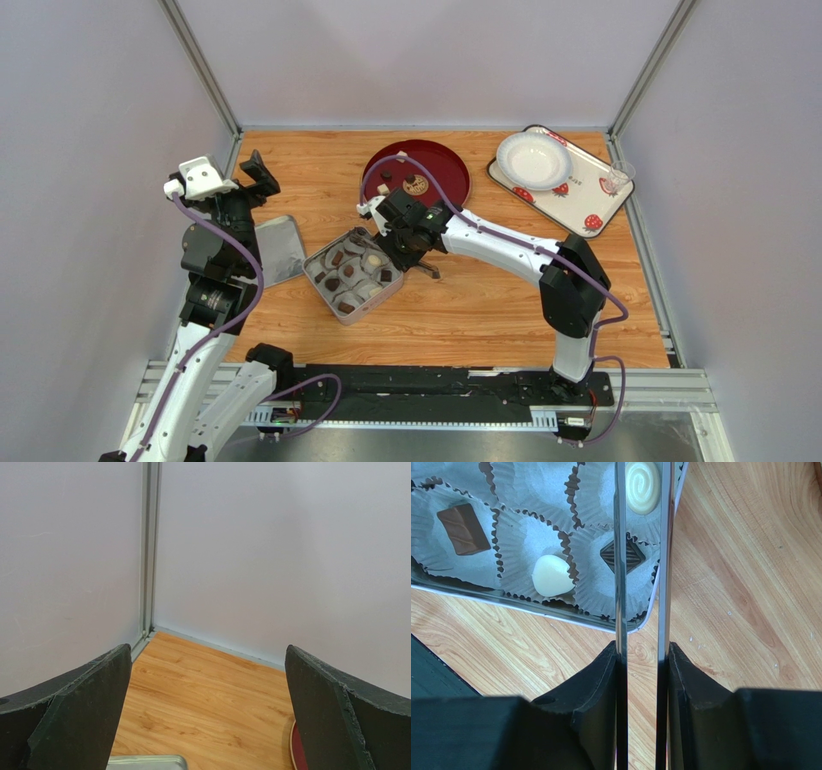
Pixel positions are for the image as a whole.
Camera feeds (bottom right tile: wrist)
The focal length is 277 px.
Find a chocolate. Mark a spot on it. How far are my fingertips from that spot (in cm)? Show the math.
Where the fingertips would meet: at (640, 646), depth ≈ 14.9 cm
Chocolate: at (464, 520), depth ≈ 20.0 cm
Forward = object depth − fingertip depth = 20.0 − 14.9 = 5.1 cm
Right of the fingertips ≈ -12.9 cm
Down from the fingertips ≈ -8.6 cm
Distance = √(forward² + right² + down²) = √(5.1² + (-12.9)² + (-8.6)²) = 16.3 cm
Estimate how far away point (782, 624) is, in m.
0.236
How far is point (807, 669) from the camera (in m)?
0.251
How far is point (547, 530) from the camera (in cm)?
20.7
